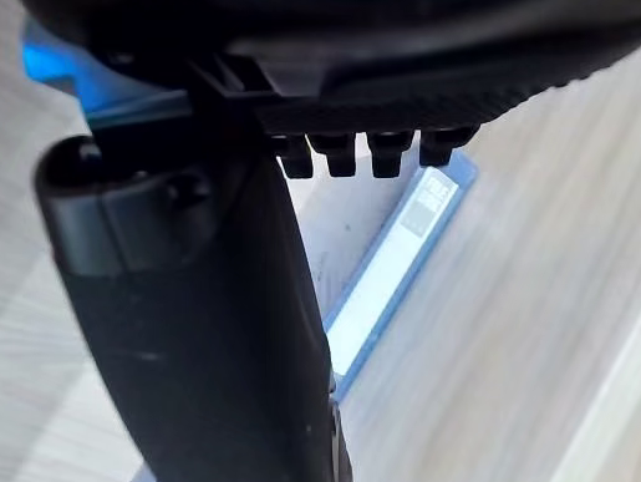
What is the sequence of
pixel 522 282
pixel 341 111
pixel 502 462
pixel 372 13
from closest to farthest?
pixel 372 13, pixel 341 111, pixel 502 462, pixel 522 282

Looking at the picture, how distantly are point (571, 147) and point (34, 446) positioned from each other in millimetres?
522

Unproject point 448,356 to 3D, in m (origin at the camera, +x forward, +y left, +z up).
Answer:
(0.168, -0.059, -0.053)

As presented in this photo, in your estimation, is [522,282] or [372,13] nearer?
[372,13]

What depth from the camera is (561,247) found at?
14.1cm

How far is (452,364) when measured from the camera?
164 mm

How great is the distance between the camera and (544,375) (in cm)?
12.2

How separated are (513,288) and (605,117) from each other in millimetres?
85

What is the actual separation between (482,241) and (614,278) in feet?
0.236

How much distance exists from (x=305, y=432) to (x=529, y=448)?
9.0 centimetres

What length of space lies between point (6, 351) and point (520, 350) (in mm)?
445

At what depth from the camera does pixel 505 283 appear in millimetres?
158

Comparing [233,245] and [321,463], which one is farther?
[321,463]

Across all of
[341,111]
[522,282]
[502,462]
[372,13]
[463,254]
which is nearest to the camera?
[372,13]

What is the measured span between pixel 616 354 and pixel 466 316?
0.224ft

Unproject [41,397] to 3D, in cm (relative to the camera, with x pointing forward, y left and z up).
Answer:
(38.9, 27.2, -15.4)

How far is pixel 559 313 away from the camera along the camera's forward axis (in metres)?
0.128

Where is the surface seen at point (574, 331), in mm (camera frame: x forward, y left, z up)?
(120, -85, -31)

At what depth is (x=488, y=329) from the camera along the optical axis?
0.155 m

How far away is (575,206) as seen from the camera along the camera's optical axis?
14.5 cm

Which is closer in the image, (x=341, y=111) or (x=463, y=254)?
(x=341, y=111)

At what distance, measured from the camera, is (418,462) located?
0.154 m

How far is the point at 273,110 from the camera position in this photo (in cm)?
6.1
